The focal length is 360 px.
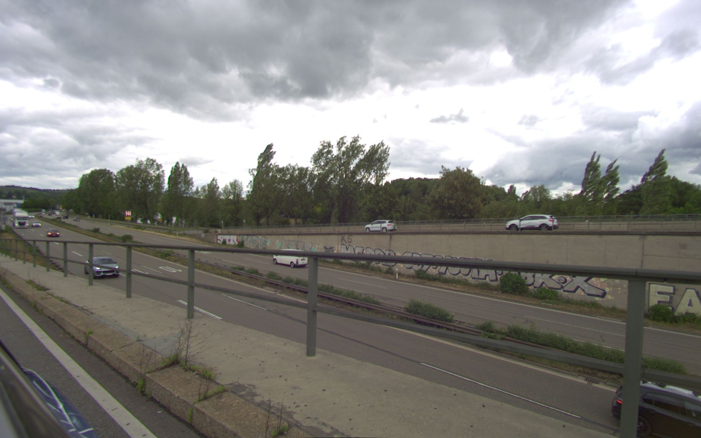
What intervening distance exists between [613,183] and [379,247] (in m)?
26.6

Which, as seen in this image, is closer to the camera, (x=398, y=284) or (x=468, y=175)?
(x=398, y=284)

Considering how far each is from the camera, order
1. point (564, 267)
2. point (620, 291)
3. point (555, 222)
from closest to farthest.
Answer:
1. point (620, 291)
2. point (564, 267)
3. point (555, 222)

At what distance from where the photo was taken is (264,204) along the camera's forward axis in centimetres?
6895

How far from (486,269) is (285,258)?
22.7 meters

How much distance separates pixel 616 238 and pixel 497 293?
9.67 metres

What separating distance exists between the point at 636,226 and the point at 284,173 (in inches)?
1922

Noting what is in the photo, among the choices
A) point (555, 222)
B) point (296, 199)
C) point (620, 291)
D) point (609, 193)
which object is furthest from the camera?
point (296, 199)

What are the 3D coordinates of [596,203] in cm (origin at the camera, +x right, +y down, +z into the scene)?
(2519, -136, 3659)

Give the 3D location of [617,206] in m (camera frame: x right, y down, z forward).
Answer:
(30.37, -1.21, 40.65)

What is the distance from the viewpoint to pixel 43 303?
6626 millimetres

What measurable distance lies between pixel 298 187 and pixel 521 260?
39.8 m

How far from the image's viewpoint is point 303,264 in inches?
1639

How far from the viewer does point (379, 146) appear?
6786 cm

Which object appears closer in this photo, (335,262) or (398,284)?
(398,284)

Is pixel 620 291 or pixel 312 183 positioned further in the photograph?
pixel 312 183

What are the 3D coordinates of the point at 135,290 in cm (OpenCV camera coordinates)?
(-1661, 560, 2890)

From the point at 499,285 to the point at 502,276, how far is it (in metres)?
0.77

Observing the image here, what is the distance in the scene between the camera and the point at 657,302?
83.8 feet

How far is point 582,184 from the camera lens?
3744cm

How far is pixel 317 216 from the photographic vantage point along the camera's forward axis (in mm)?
78026

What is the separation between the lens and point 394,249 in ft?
132

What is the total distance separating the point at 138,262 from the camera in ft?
145
